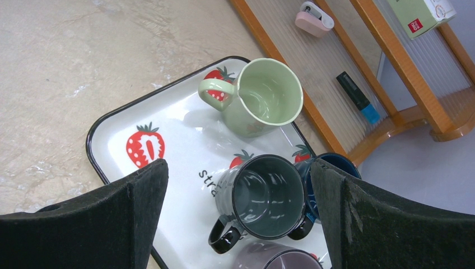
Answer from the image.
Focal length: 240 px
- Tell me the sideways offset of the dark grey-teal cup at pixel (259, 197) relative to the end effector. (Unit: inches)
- The lateral offset of the dark grey-teal cup at pixel (259, 197) from the gripper fingertips is 1.0 in to the right.
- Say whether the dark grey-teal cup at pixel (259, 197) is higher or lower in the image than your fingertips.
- In the image, the dark grey-teal cup at pixel (259, 197) appears lower than the fingertips.
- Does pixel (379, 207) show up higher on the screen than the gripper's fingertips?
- No.
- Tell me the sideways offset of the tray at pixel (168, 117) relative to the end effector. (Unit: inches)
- The lateral offset of the tray at pixel (168, 117) from the gripper fingertips is 3.8 in to the left.
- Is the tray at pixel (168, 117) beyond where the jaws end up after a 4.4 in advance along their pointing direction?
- yes
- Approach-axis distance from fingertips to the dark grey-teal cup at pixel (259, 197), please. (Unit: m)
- Along the tool axis, the dark grey-teal cup at pixel (259, 197) sits beyond the tool tip by 0.068 m.
